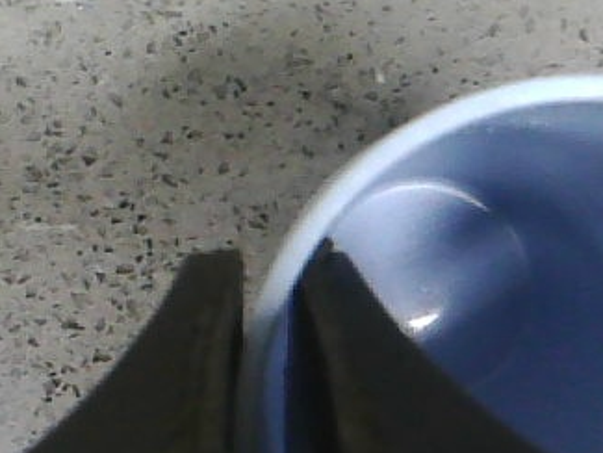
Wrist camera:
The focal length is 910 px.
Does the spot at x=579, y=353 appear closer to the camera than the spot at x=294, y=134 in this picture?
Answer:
Yes.
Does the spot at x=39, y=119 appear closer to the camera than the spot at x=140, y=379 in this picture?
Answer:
No.
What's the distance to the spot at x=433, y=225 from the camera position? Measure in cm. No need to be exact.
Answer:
19 cm.
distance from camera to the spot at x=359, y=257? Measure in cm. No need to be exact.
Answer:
19 cm.
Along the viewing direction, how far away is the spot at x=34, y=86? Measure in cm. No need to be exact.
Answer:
20 cm.
